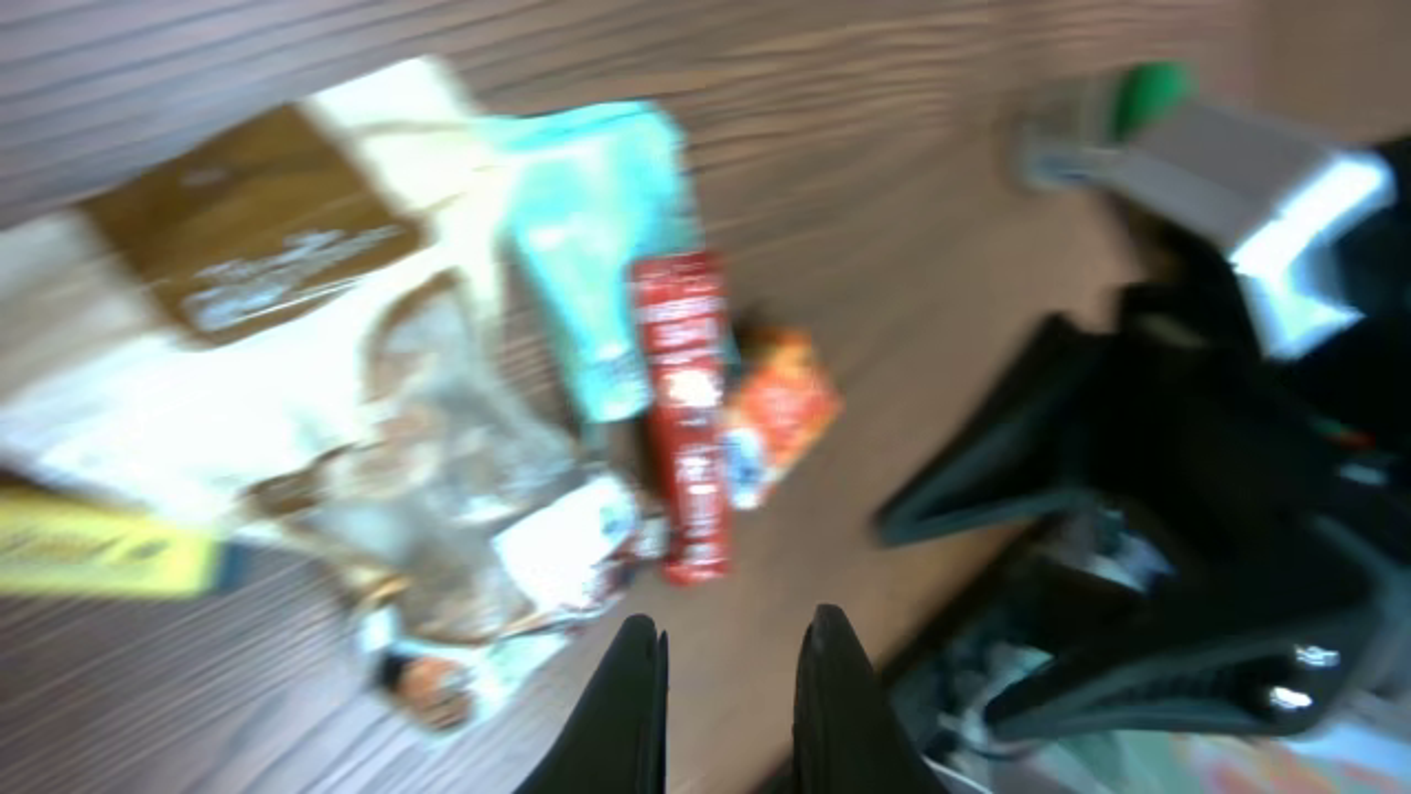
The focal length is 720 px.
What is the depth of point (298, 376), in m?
0.20
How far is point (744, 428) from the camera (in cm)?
32.2
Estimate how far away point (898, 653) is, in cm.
46.3
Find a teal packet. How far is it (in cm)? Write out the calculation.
Position in the image: (600, 199)
Opposite edges: (580, 110), (642, 410)
Size in the image = sqrt((642 - 580)^2 + (410 - 110)^2) = 306 px
True size ≈ 11.6 cm
Distance from the camera = focal length * true size / size in the image = 720 * 11.6 / 306 = 27.3 cm
